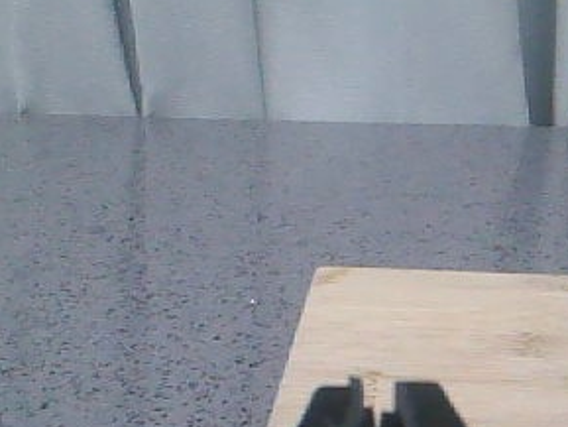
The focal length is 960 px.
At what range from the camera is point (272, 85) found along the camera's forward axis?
0.701 metres

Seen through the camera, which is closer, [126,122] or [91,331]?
[91,331]

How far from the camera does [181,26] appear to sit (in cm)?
68.5

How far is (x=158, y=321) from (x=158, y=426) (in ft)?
0.261

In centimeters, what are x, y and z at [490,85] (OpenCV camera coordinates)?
(14.7, -9.1, 67.8)

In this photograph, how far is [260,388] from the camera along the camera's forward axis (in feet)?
1.092

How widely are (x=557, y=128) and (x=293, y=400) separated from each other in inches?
17.18

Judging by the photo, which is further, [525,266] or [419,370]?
[525,266]

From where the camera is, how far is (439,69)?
67.9cm

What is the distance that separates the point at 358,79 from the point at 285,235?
0.242 m

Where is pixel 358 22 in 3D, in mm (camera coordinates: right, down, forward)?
(53, -134, 677)

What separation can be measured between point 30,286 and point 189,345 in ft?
0.313

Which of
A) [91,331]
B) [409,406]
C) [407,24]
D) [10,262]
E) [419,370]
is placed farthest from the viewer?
[407,24]

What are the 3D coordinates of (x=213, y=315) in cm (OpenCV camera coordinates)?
(-2.8, 4.1, 39.0)

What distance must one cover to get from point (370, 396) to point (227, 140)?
14.91 inches

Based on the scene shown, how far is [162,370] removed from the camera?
0.348 m

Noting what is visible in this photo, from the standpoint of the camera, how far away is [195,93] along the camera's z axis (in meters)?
0.703

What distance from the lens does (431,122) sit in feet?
2.273

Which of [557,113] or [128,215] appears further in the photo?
[557,113]

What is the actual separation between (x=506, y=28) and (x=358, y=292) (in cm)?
35.8

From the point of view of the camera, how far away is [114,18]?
0.693 metres

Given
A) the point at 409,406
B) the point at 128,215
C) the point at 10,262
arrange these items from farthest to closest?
the point at 128,215 > the point at 10,262 > the point at 409,406

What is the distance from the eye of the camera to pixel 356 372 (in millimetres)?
310
